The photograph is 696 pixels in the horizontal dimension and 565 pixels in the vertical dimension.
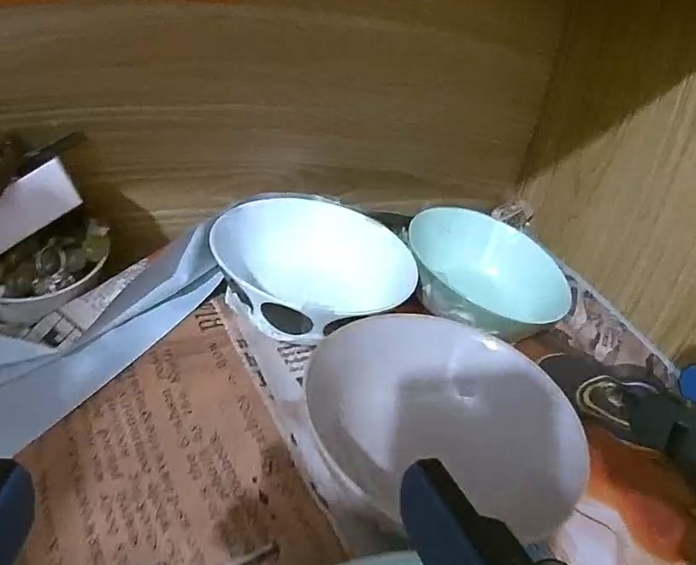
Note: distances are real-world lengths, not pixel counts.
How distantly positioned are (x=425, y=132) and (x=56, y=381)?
35.4 centimetres

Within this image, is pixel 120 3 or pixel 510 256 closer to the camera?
pixel 120 3

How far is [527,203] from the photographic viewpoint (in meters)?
0.518

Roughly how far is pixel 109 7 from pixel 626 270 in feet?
1.459

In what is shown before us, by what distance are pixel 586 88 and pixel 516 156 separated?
0.356 ft

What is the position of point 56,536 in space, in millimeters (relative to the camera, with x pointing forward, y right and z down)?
(190, -127, 116)

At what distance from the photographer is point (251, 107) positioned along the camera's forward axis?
1.202 ft

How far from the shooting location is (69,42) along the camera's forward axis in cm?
27.8

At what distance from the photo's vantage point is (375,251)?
1.292ft

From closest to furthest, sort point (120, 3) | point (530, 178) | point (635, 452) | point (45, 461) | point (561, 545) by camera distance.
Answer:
point (45, 461)
point (561, 545)
point (120, 3)
point (635, 452)
point (530, 178)

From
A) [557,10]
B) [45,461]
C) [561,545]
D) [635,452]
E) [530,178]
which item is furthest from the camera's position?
[530,178]

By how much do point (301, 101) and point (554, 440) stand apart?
0.289m

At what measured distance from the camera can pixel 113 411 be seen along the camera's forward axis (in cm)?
25.8

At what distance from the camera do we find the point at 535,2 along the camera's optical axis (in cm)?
41.0

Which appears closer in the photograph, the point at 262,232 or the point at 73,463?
the point at 73,463

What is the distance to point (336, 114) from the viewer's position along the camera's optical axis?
0.402 m

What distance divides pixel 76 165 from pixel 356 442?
0.863 ft

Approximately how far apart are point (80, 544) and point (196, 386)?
117 millimetres

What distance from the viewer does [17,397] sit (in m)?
0.238

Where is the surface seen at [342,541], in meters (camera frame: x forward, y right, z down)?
(0.231, 0.002, 0.123)

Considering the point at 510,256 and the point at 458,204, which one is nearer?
the point at 510,256

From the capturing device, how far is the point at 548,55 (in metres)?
0.451

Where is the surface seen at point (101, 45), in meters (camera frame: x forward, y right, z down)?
(0.290, -0.150, -0.159)
